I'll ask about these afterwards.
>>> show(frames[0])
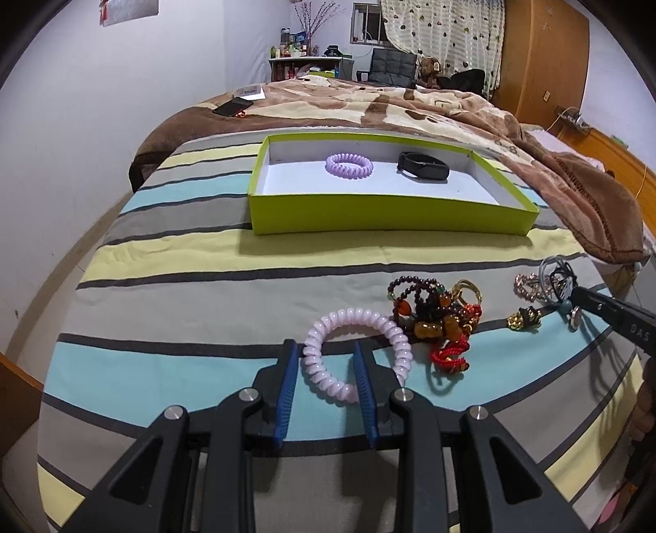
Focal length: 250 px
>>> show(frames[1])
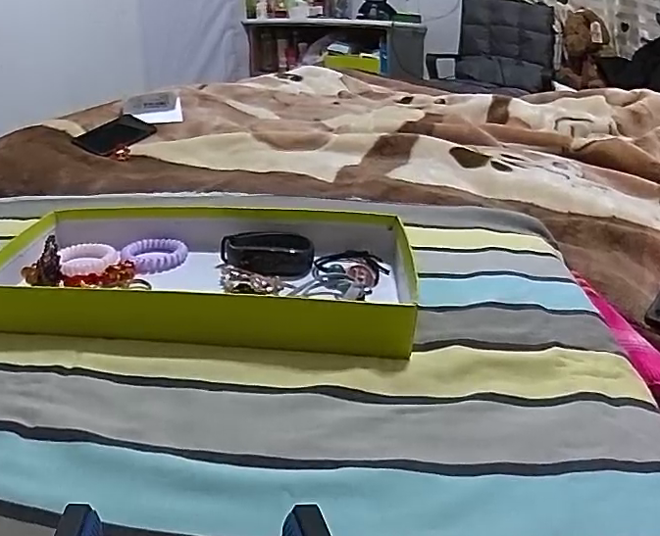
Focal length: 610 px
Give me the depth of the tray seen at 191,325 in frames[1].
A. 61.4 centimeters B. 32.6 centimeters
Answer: B.
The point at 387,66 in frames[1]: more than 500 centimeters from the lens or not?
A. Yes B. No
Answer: B.
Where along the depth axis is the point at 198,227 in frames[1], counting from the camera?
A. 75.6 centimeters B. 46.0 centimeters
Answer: B.
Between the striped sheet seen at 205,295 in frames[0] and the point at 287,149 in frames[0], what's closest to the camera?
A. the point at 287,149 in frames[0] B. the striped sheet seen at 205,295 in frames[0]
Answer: B.
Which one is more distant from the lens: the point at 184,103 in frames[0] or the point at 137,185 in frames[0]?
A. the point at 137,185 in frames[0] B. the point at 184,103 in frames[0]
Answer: B.
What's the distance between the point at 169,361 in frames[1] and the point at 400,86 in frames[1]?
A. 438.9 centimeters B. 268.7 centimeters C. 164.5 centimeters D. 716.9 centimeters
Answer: C.
